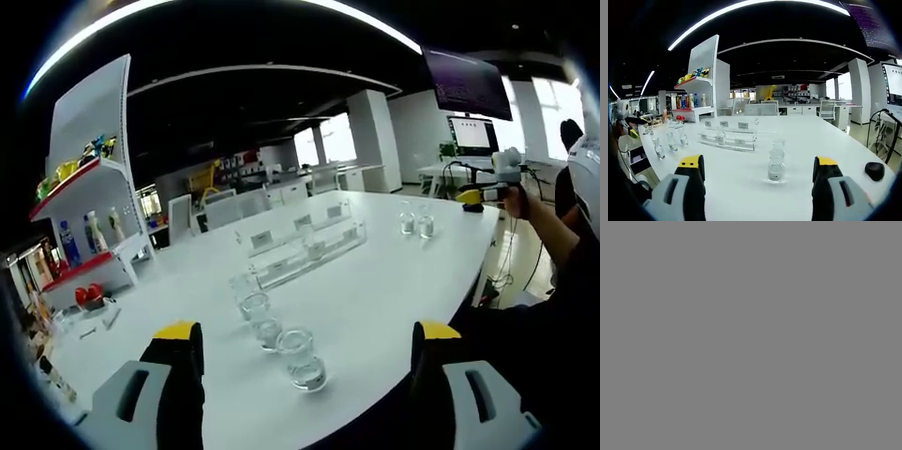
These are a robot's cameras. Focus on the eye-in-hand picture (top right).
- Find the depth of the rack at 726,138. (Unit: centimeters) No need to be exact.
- about 42 centimeters
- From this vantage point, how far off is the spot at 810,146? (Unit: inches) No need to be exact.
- about 15 inches
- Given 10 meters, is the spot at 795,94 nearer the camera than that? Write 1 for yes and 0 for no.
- 1
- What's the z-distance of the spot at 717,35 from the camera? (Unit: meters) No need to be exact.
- about 1.14 meters
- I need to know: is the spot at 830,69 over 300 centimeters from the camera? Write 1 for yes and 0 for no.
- 1
